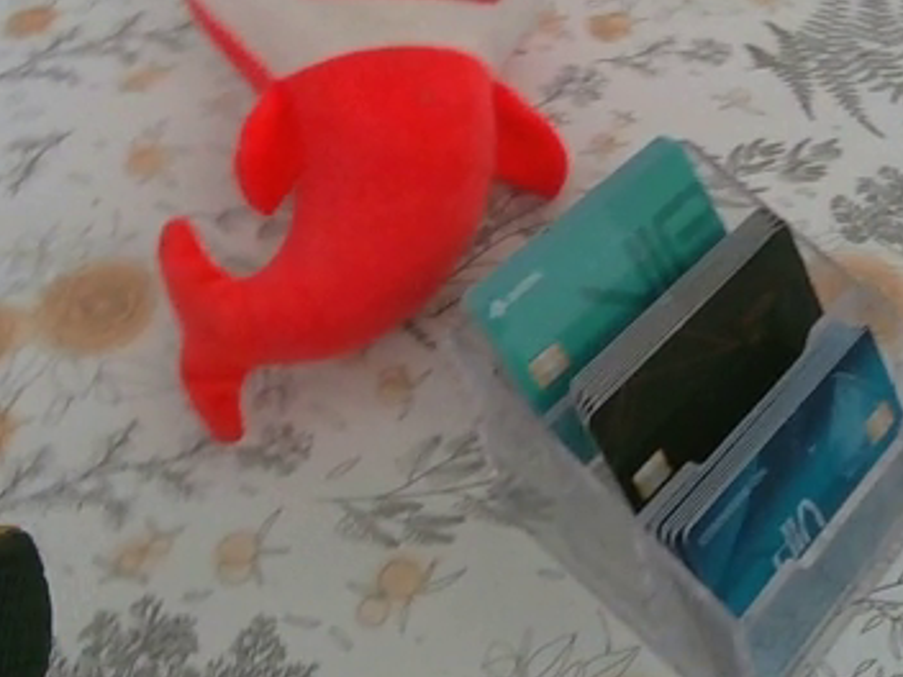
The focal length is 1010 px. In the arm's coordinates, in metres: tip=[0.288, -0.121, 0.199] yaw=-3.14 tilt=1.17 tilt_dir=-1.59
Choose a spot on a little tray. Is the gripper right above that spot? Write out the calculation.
Little tray: at (827, 591)
Spot straight below the gripper: below the image
Gap right in the image ≈ 0.084 m
Gap up in the image ≈ 0.063 m
Image right, in the arm's axes = (cos(yaw), sin(yaw)) = (cos(-3.14), sin(-3.14)) = (-1.000, -0.002)
Image up, in the arm's axes = (-sin(yaw), cos(yaw)) = (0.002, -1.000)
Move = gap right * image right + gap up * image up = 0.084 * (-1.000, -0.002) + 0.063 * (0.002, -1.000) = (-0.084, -0.063) m
Goal = tip + move = (0.288, -0.121) + (-0.084, -0.063) = (0.204, -0.184) m
Distance to move = sqrt((-0.084)^2 + (-0.063)^2) = 0.105 m
Lined up (within 0.02 m)? 0.105 >= 0.02, so no
